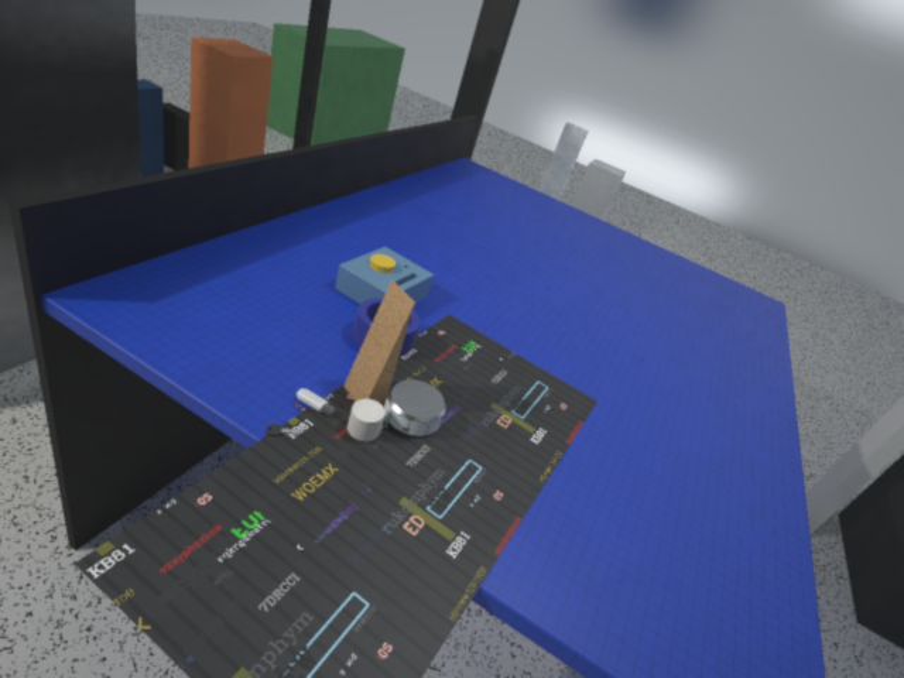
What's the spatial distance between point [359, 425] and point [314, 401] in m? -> 0.08
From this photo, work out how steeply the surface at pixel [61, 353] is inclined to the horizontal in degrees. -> 90
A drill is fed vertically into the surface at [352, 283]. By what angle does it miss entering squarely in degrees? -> 89
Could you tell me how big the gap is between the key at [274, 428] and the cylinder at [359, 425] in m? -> 0.06
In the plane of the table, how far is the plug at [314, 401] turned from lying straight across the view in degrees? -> 26
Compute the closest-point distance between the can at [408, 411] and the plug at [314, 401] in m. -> 0.07
